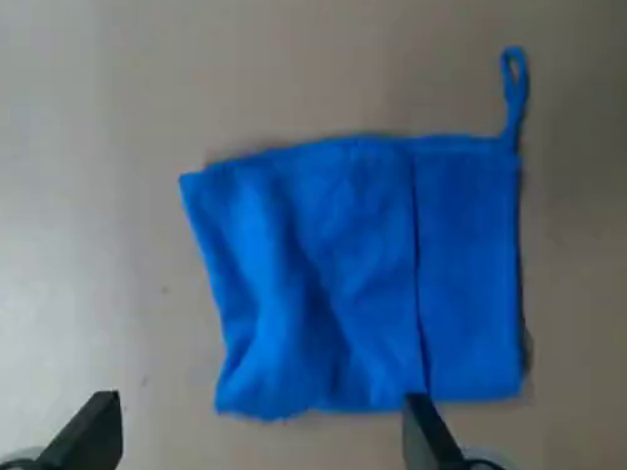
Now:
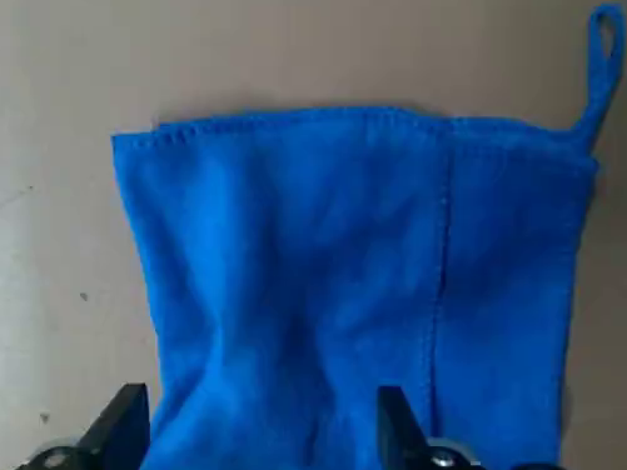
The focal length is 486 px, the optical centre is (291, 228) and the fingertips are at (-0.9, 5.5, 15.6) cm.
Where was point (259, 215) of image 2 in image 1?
[283, 221]
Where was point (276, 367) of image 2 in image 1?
[306, 328]
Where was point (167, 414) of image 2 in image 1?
[230, 368]
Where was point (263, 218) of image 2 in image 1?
[286, 223]
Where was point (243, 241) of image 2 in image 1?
[275, 241]
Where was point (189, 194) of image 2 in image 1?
[234, 211]
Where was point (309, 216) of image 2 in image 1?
[318, 219]
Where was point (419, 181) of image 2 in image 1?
[392, 187]
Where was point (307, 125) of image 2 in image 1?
[310, 155]
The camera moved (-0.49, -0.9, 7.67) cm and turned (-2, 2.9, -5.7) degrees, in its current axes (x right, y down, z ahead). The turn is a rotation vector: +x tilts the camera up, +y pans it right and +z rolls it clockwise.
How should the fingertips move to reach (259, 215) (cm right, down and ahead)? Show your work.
Same point in image 1: (283, 221)
Lens distortion: small
With the camera's turn undone = (283, 221) rotated by (2, -2.9, 5.7) degrees = (260, 202)
Parallax in y = 202 − 215 = -13 px
Pixels from centre = 202 − 228 = -26 px
Depth = (focal length × move down − pixels from centre × move ahead) ÷ parallax = (486 × (-0.9) − (-26) × 7.67) ÷ (-13) = (-437.4 − (-199.42)) ÷ (-13) = -237.98 ÷ (-13) = 18.3 cm
Right of the camera = (x − centre x) × depth ÷ focal length = (259 − 291) × 18.3 ÷ 486 = -1.2 cm
Down from the camera = (y − centre y) × depth ÷ focal length = (215 − 228) × 18.3 ÷ 486 = -0.5 cm
Offset = (right, down, depth) − fingertips = (-1.2, -0.5, 18.3) − (-0.9, 5.5, 15.6) = (-0.3, -6.0, 2.7) cm
Would the fingertips close on that exact spot? no
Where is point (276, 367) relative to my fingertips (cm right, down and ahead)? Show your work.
Same point in image 1: (306, 328)
Lens distortion: small
With the camera's turn undone = (306, 328) rotated by (2, -2.9, 5.7) degrees = (272, 310)
Parallax in y = 310 − 367 = -57 px
Pixels from centre = 310 − 228 = 82 px
Depth = (focal length × move down − pixels from centre × move ahead) ÷ parallax = (486 × (-0.9) − 82 × 7.67) ÷ (-57) = (-437.4 − 628.94) ÷ (-57) = -1066.34 ÷ (-57) = 18.7 cm
Right of the camera = (x − centre x) × depth ÷ focal length = (276 − 291) × 18.7 ÷ 486 = -0.6 cm
Down from the camera = (y − centre y) × depth ÷ focal length = (367 − 228) × 18.7 ÷ 486 = 5.3 cm
Offset = (right, down, depth) − fingertips = (-0.6, 5.3, 18.7) − (-0.9, 5.5, 15.6) = (0.3, -0.2, 3.1) cm
Would the fingertips close on that exact spot? no
